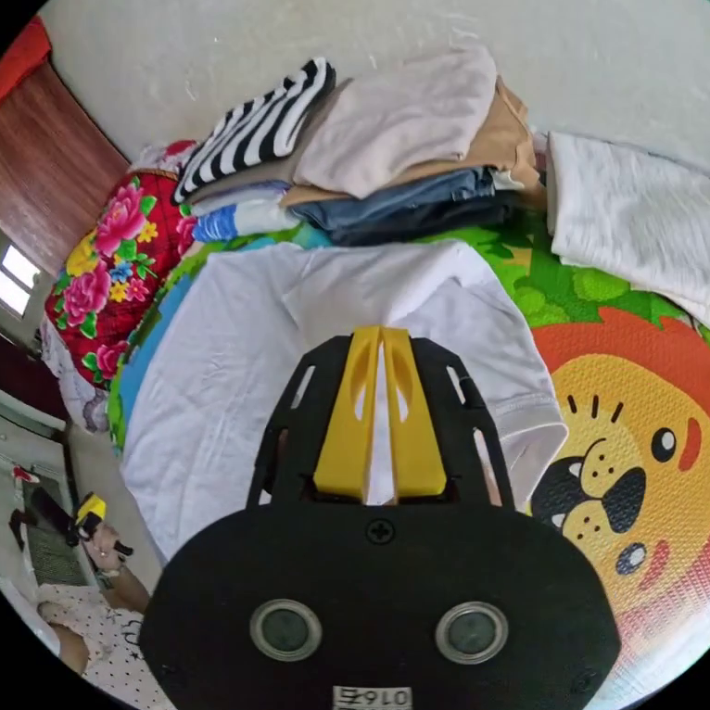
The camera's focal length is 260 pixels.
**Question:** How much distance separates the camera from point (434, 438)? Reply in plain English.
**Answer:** Looking through the camera, point (434, 438) is about 0.070 m away.

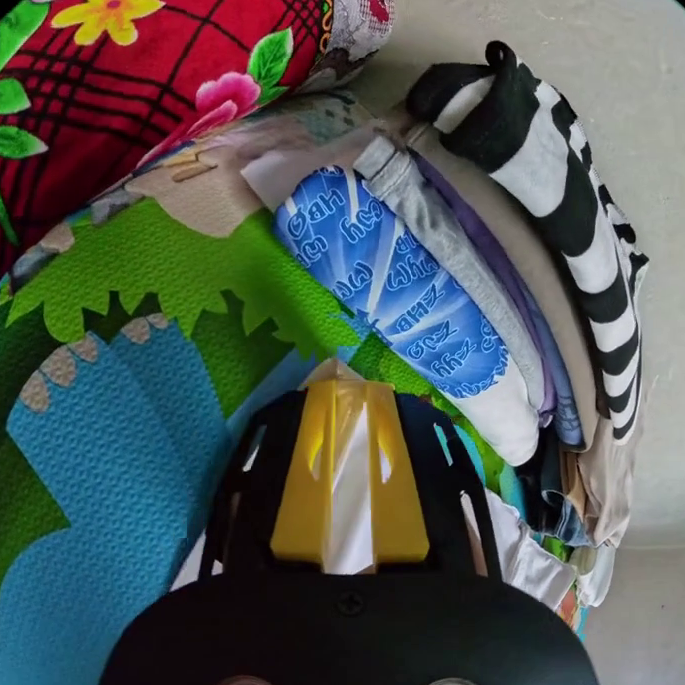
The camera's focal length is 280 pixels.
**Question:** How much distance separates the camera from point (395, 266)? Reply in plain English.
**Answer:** Looking through the camera, point (395, 266) is about 0.257 m away.

